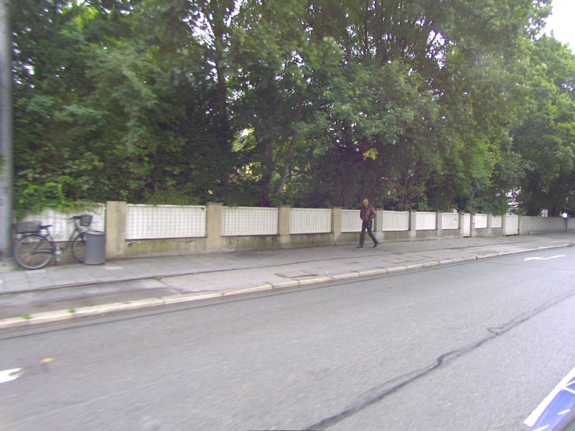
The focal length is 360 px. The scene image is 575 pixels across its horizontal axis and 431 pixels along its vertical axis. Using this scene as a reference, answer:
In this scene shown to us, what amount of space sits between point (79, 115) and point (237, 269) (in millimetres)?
4929

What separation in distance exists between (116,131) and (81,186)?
1.53m

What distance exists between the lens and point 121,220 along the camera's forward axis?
9.17 meters

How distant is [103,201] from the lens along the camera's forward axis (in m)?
8.89

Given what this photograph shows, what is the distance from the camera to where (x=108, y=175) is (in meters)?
10.4

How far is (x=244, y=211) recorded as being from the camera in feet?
38.6

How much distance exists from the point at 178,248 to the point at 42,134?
419 centimetres

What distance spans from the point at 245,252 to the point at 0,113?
6.79 m

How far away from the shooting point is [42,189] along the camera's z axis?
8039 millimetres

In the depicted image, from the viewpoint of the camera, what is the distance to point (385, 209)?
64.2 feet

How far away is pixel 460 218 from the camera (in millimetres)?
21532

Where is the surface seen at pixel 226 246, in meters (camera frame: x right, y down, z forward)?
(-1.91, 0.92, 11.16)

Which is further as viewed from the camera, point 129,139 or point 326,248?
point 326,248

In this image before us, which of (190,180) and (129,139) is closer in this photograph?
(129,139)

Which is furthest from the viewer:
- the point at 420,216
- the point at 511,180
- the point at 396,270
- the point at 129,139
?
the point at 511,180

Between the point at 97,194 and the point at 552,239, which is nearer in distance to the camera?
the point at 97,194

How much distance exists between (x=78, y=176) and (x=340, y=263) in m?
7.15

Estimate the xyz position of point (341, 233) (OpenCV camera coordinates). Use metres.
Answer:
(2.20, 0.71, 14.57)

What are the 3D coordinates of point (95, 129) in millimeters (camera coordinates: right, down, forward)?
(-4523, -1942, 8373)

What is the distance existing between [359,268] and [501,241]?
14290 millimetres

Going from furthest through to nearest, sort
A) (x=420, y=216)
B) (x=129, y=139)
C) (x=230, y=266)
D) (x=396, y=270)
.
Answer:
(x=420, y=216), (x=396, y=270), (x=230, y=266), (x=129, y=139)

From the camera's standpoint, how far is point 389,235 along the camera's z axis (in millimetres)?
16640

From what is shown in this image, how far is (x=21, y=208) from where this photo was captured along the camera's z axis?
781cm
